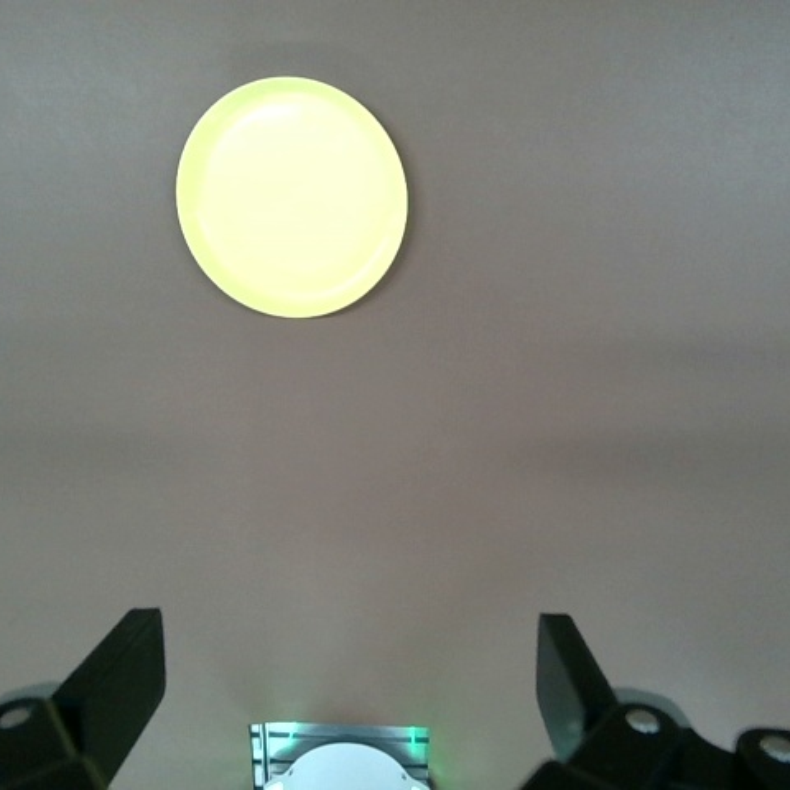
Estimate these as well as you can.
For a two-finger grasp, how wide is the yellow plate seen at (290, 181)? 19 cm.
